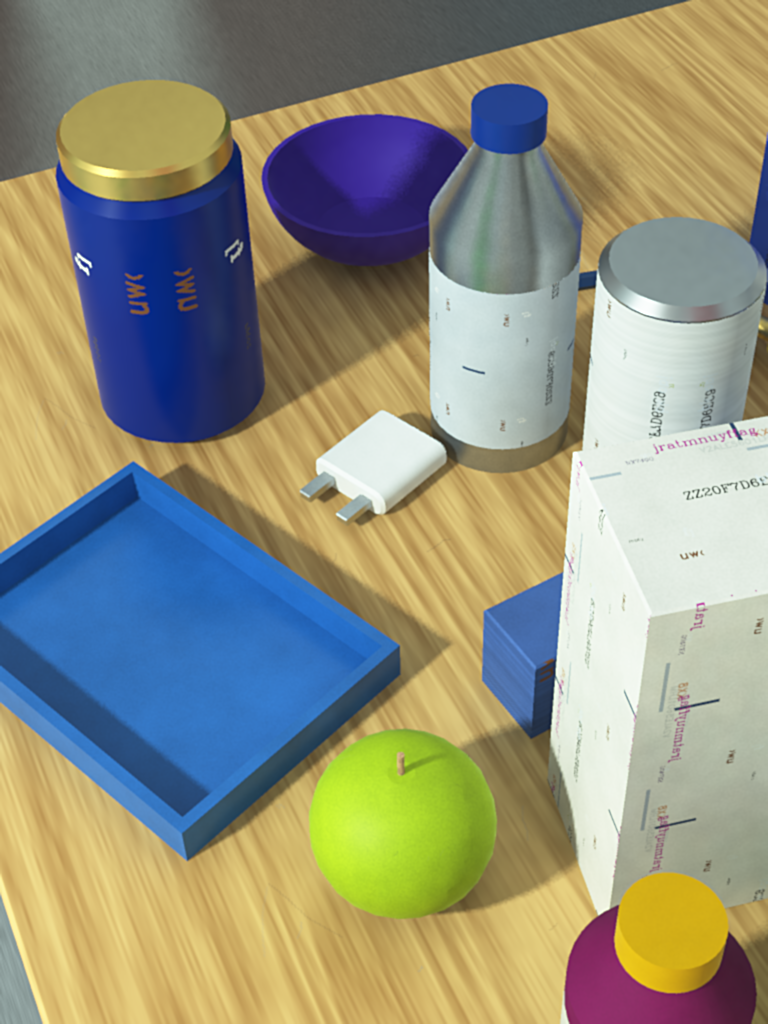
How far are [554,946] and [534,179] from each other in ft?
0.958

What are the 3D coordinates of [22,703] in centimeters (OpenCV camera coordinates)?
(-14.0, 7.4, 63.0)

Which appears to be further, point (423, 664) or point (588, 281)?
point (588, 281)

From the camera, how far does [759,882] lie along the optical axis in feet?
1.867

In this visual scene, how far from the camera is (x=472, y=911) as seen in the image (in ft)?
1.900

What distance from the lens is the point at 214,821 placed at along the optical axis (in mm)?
598

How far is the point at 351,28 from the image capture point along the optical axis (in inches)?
94.00

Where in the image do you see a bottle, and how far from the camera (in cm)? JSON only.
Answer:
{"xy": [503, 290], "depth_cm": 66.0}

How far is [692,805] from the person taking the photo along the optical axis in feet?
1.714

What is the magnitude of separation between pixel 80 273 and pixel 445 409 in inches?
6.65

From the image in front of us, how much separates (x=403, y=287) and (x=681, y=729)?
39.2 centimetres

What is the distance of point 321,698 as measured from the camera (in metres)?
0.624

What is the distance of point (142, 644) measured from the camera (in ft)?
2.183

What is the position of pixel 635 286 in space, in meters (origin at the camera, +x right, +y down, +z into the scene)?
(0.097, -0.087, 0.630)

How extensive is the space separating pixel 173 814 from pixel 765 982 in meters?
0.215

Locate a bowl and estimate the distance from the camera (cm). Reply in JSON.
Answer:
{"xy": [360, 186], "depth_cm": 87.9}

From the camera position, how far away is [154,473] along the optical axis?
74.0 cm

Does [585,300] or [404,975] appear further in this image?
[585,300]

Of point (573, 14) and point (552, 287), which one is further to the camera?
point (573, 14)
